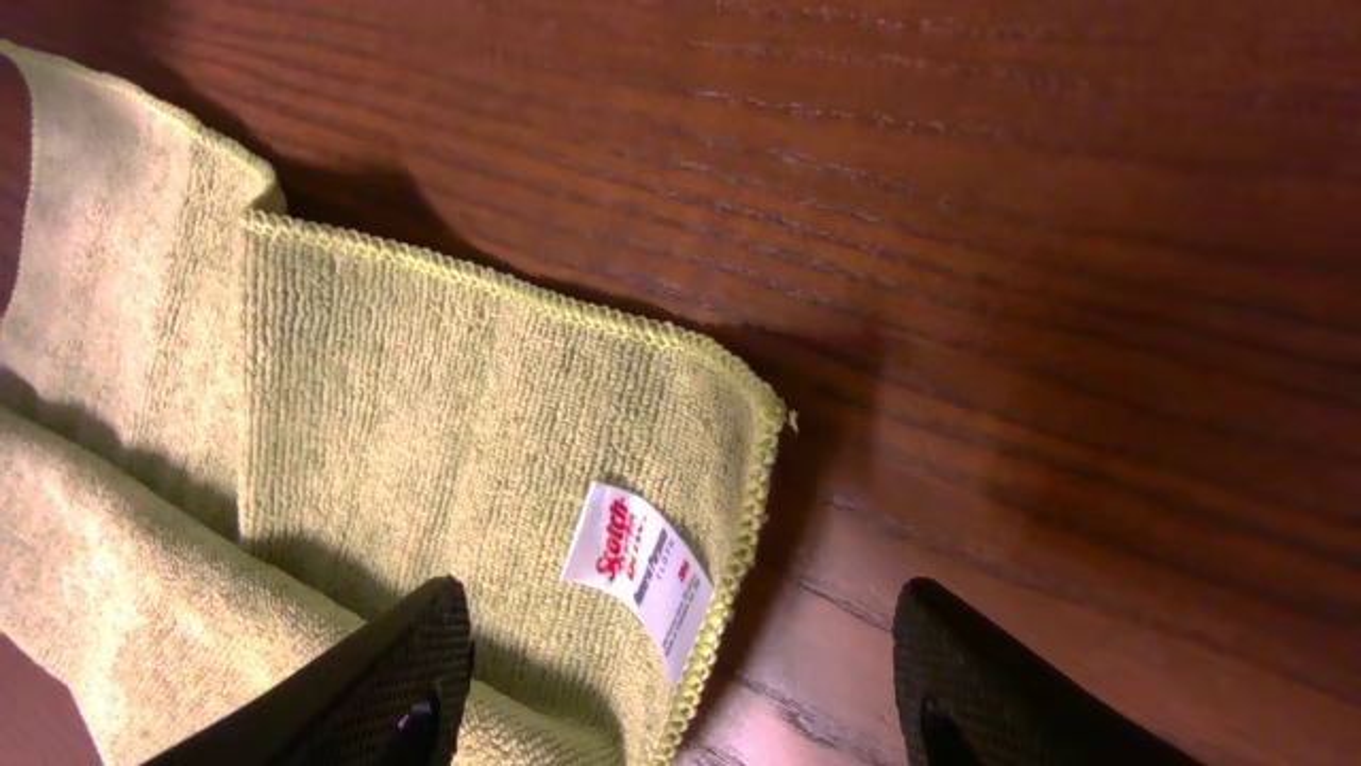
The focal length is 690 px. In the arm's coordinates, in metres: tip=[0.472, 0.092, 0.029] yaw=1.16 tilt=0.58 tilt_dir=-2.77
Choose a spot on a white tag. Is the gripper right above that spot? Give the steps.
White tag: at (630, 560)
Spot straight below the gripper: (725, 589)
Offset right in the image ≈ -0.027 m
Offset up in the image ≈ -0.004 m
Image right, in the arm's axes = (cos(yaw), sin(yaw)) = (cos(1.16), sin(1.16)) = (0.399, 0.917)
Image up, in the arm's axes = (-sin(yaw), cos(yaw)) = (-0.917, 0.399)
Move = offset right × image right + offset up × image up = -0.027 × (0.399, 0.917) + (-0.004) × (-0.917, 0.399) = (-0.007, -0.026) m
Goal = tip + move = (0.472, 0.092) + (-0.007, -0.026) = (0.465, 0.066) m
Length of the move = √((-0.007)² + (-0.026)²) = 0.027 m
Lined up (within 0.02 m)? 0.027 ≥ 0.02, so no
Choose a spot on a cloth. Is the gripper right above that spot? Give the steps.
Cloth: at (305, 390)
Spot straight below the gripper: (725, 589)
Offset right in the image ≈ -0.119 m
Offset up in the image ≈ 0.029 m
Image right, in the arm's axes = (cos(yaw), sin(yaw)) = (cos(1.16), sin(1.16)) = (0.399, 0.917)
Image up, in the arm's axes = (-sin(yaw), cos(yaw)) = (-0.917, 0.399)
Move = offset right × image right + offset up × image up = -0.119 × (0.399, 0.917) + 0.029 × (-0.917, 0.399) = (-0.074, -0.098) m
Goal = tip + move = (0.472, 0.092) + (-0.074, -0.098) = (0.398, -0.006) m
Length of the move = √((-0.074)² + (-0.098)²) = 0.123 m
Lined up (within 0.02 m)? 0.123 ≥ 0.02, so no
